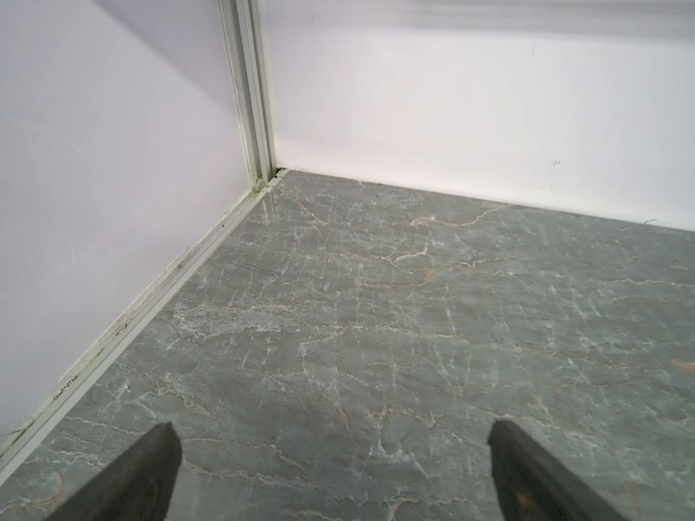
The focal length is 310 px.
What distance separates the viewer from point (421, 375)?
23.3 centimetres

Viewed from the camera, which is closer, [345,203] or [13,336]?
[13,336]

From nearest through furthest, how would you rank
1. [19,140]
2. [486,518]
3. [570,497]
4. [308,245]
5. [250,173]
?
[570,497] < [486,518] < [19,140] < [308,245] < [250,173]

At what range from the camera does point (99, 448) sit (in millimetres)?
188

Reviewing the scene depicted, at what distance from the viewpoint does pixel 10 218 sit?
200mm

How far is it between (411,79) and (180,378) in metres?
0.390

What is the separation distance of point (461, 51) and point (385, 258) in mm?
240

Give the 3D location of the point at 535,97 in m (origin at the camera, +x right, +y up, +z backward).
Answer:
(0.212, 0.173, -0.374)

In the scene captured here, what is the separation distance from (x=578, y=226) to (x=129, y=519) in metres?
0.446

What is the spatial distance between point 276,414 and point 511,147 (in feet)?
1.287

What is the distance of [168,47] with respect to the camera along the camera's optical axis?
1.007ft

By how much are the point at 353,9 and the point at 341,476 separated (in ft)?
1.420

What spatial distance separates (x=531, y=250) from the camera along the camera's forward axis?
0.344 metres

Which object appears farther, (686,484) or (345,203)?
(345,203)

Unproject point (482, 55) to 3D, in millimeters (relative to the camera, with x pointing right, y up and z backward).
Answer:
(149, 214, -364)

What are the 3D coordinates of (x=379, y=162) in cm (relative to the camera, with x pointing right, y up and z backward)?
(4.4, 13.1, -45.6)

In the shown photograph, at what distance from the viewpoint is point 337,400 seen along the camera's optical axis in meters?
0.217

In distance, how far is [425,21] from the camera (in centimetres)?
36.0

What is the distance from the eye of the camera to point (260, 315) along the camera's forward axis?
269mm

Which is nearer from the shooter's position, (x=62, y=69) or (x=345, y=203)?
(x=62, y=69)

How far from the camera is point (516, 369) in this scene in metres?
0.241

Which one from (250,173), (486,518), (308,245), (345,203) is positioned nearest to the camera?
(486,518)
